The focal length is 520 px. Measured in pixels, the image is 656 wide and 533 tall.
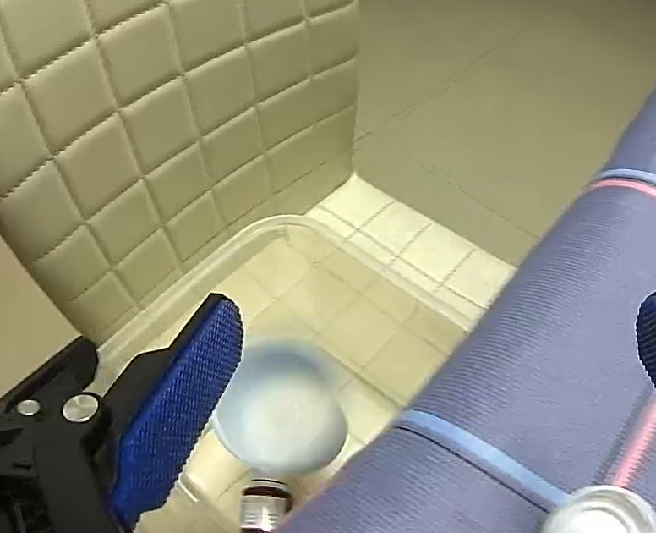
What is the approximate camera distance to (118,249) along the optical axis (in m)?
0.434

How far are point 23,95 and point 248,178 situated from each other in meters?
0.257

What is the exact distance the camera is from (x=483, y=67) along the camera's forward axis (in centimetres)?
153.4

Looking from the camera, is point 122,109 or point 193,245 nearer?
point 122,109

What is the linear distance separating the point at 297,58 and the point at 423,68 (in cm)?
121.9

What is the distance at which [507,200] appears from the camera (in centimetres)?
122.6

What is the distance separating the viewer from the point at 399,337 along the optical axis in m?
0.417

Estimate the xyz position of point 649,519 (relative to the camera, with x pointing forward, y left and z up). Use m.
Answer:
(0.134, -0.097, -0.090)

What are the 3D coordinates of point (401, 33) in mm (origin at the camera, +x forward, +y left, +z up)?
(1660, -239, 801)

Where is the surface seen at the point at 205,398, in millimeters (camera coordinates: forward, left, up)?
(104, 26, -28)

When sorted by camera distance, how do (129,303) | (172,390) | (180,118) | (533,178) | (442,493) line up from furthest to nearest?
(533,178)
(129,303)
(180,118)
(442,493)
(172,390)

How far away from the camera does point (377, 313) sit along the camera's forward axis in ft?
1.375

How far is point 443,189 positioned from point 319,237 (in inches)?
35.92

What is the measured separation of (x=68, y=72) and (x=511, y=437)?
13.29 inches

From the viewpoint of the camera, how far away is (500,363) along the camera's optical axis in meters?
0.189

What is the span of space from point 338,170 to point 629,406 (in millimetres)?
496

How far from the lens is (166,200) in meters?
0.450

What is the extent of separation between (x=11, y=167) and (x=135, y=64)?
120 millimetres

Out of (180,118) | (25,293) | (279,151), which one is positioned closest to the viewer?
(180,118)

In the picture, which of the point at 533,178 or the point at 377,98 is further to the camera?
the point at 377,98

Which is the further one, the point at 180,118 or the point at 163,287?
the point at 163,287

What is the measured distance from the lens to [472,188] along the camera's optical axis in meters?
1.253

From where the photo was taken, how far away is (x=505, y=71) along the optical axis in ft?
4.978
